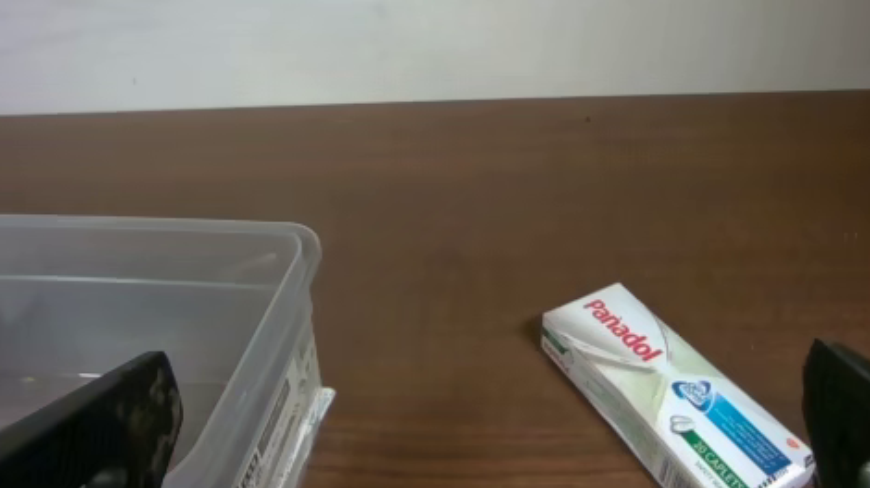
Quick one: left or right to back the gripper off from the white cardboard Panadol box near (717, 451)? Left
Seen in the photo, is the container near (41, 296) positioned left or right of the white cardboard Panadol box near (717, 451)? Left
Quick one: down or up in the image to get the gripper lined up with the white cardboard Panadol box near (717, 451)? Down
In the picture, does the path from the container near (41, 296) to the white cardboard Panadol box near (717, 451) go down or up? Down
